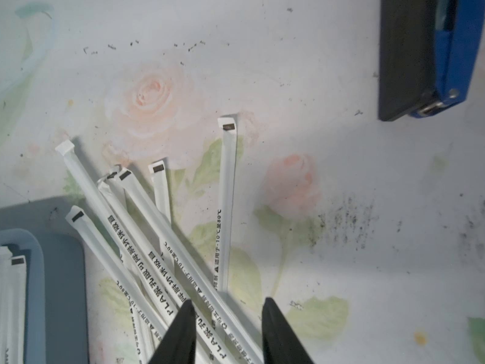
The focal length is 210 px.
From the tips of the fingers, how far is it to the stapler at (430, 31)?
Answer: Distance is 21.0 centimetres.
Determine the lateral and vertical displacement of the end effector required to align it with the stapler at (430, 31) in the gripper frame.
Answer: Move 13.9 centimetres right and 11.5 centimetres up.
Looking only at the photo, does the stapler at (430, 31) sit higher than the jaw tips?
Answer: Yes.
